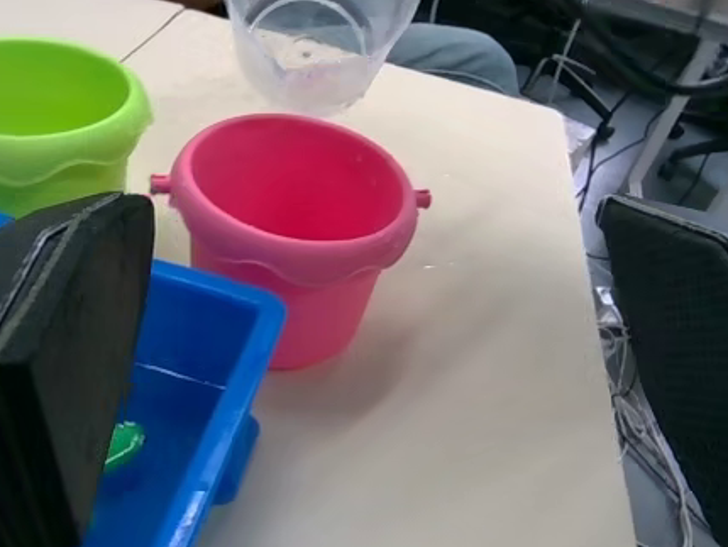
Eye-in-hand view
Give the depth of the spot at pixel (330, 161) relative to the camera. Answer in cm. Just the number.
34.1
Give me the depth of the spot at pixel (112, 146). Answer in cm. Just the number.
29.9
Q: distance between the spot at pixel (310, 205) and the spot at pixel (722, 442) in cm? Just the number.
29.1
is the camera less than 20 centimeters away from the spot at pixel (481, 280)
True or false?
False
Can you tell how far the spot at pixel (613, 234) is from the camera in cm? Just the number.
9.9
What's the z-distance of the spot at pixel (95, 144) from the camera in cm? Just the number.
29.1
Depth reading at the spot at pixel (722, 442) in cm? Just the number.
7.4
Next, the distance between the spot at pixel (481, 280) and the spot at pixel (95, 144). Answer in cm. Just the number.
24.3
